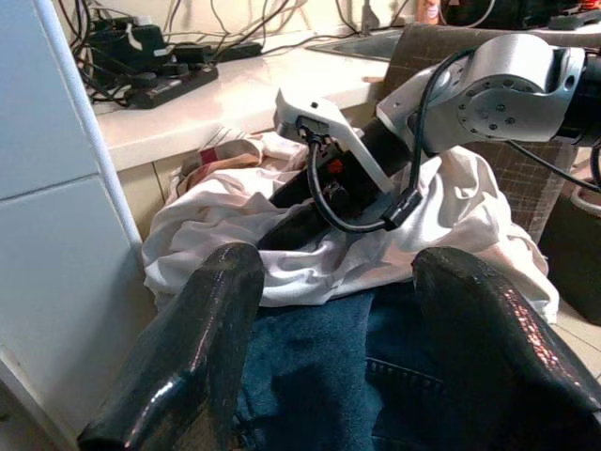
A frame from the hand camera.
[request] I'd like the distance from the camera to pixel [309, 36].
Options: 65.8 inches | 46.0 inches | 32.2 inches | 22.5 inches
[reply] 46.0 inches
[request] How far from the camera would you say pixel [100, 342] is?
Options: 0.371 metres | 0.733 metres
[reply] 0.371 metres
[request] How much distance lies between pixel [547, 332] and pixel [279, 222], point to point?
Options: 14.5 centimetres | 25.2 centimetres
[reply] 25.2 centimetres
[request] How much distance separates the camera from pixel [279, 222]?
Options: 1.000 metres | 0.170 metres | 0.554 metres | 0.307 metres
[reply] 0.307 metres
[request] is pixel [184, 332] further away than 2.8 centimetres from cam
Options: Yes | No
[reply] Yes
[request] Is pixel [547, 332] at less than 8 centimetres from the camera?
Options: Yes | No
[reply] Yes
